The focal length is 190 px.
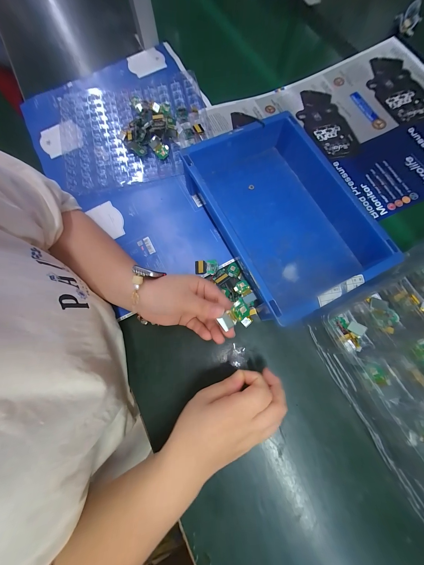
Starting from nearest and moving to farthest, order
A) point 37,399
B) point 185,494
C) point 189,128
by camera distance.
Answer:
point 37,399 → point 185,494 → point 189,128

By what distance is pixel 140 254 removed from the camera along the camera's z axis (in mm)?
334

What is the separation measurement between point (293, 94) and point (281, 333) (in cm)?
54.7

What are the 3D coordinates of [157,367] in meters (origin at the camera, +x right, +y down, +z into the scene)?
(-0.087, 0.135, 0.306)

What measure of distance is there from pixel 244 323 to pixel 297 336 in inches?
3.25

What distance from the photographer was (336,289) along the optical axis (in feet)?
0.823

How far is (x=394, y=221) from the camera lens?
36.4cm

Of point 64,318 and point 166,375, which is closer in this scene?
point 64,318

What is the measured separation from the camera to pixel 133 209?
1.167 ft

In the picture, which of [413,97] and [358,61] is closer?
[413,97]

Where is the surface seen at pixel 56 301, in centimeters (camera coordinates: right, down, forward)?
(-15.0, 1.8, 18.5)

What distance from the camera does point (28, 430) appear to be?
0.496 feet

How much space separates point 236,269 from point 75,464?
287 millimetres

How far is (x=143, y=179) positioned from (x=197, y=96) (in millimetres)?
225

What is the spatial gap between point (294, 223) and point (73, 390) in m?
0.382

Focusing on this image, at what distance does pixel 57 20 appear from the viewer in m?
0.783

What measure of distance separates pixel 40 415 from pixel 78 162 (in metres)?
0.415

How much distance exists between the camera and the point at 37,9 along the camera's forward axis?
0.796m

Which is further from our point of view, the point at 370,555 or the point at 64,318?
the point at 370,555

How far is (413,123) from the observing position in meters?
0.409

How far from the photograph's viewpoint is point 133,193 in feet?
1.185

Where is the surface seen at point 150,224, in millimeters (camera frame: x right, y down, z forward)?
(-112, -105, 348)

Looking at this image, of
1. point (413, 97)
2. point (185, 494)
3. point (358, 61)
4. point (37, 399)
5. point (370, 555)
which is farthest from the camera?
point (358, 61)
